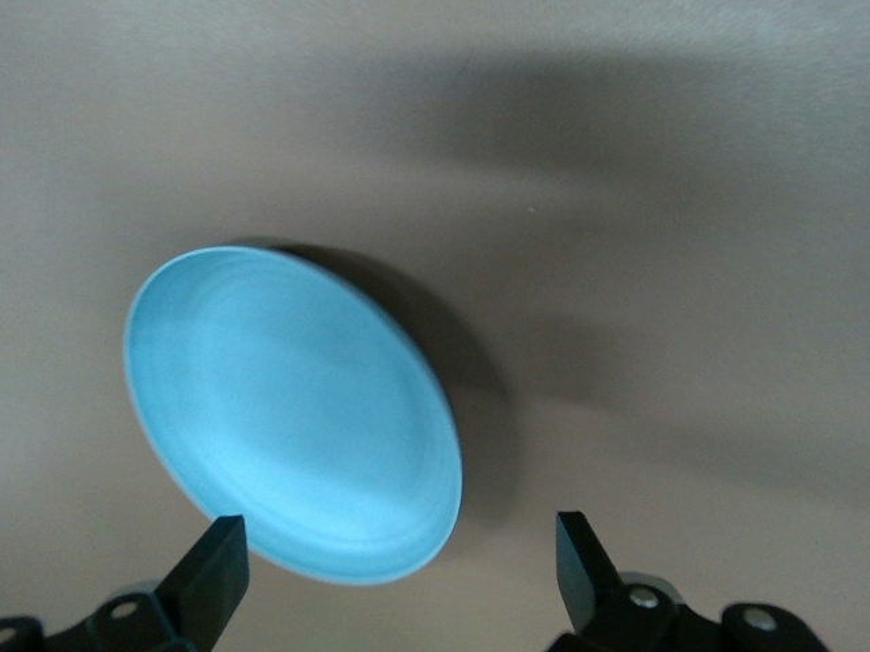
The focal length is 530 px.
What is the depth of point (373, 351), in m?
0.25
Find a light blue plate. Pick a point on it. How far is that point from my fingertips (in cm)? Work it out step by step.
Where the fingertips would meet: pixel (403, 519), depth ≈ 16.4 cm
Light blue plate: pixel (291, 408), depth ≈ 29.1 cm
Ahead = object depth - fingertip depth = 29.1 - 16.4 = 12.7 cm
Right of the fingertips ≈ -7.0 cm
Down from the fingertips ≈ -1.5 cm
Total distance = √(ahead² + right² + down²) = √(12.7² + (-7.0)² + (-1.5)²) = 14.6 cm
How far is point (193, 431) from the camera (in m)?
0.32
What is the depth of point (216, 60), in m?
0.23
